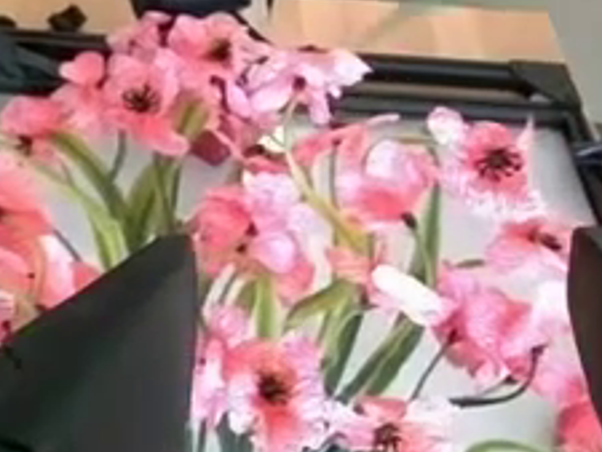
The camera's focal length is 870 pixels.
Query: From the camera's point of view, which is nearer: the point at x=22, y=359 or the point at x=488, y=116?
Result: The point at x=22, y=359.
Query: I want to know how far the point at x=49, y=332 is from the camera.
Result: 3.1 inches.
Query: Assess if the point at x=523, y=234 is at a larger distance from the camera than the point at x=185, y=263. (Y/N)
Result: Y.
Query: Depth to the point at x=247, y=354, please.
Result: 8.9 inches.
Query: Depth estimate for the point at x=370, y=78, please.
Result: 32.2 inches.
